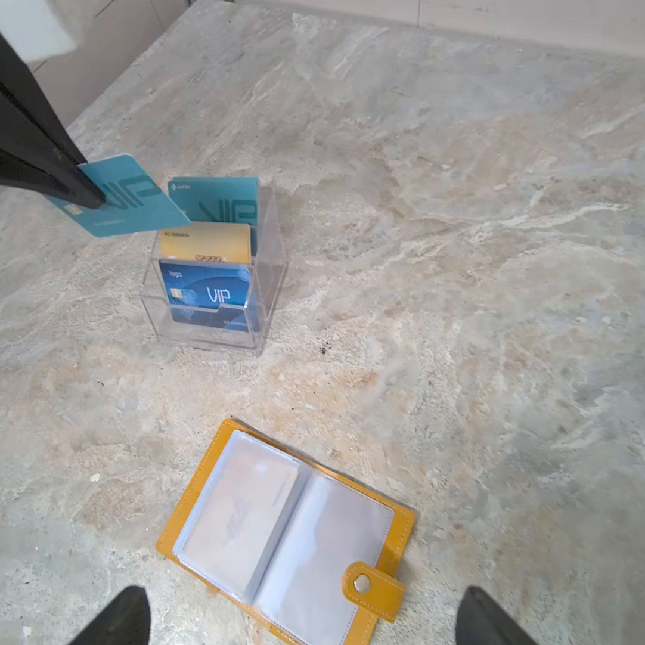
Should an alarm that triggers when the blue card located at <206, 291> is left of the gripper in the camera view stay silent? -> no
If this image were displayed normally, would the blue card located at <206, 291> show up on the left or right half? -> left
Is the teal credit card located at <139, 206> closer to the right or left edge of the photo? -> left
Suppose the photo fades out column by column, beginning on the right. Is the teal credit card located at <139, 206> gone before the middle of the picture? -> no
